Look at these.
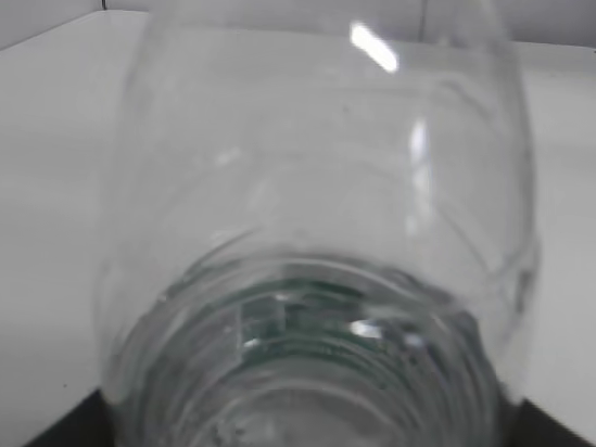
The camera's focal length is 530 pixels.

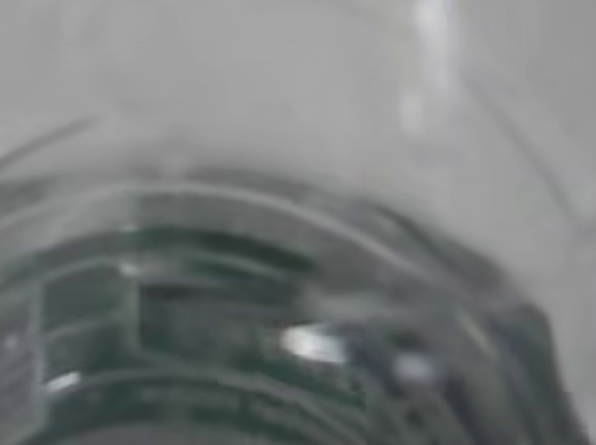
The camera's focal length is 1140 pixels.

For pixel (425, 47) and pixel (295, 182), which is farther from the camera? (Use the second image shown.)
Pixel (425, 47).
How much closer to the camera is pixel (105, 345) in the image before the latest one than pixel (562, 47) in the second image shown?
110 millimetres.
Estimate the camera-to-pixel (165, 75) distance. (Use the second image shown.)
262 millimetres.
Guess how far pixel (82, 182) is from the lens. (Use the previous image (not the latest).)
280 millimetres.
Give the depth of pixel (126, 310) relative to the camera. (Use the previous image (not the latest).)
204 millimetres.
